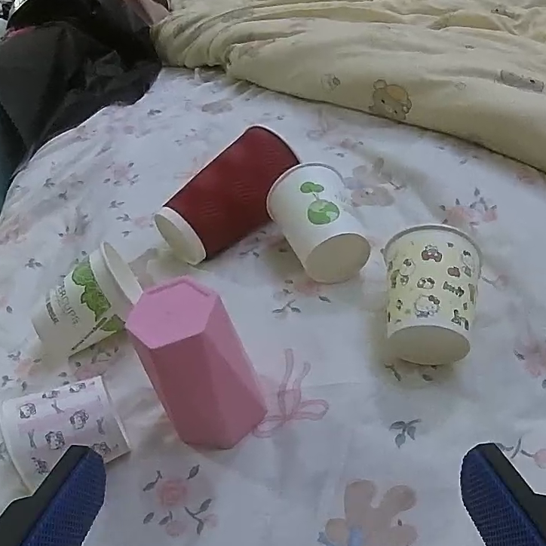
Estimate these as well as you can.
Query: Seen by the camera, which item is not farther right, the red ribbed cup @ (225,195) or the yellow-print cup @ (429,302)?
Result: the red ribbed cup
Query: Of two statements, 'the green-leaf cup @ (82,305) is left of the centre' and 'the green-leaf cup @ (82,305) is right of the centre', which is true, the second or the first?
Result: the first
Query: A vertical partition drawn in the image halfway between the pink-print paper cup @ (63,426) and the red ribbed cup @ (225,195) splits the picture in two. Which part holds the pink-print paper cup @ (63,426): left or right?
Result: left
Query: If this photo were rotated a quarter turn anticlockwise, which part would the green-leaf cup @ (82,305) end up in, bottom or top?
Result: bottom
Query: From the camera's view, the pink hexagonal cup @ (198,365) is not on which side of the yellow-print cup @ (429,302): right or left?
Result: right
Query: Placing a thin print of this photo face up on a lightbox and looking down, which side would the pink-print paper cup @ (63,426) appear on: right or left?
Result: left
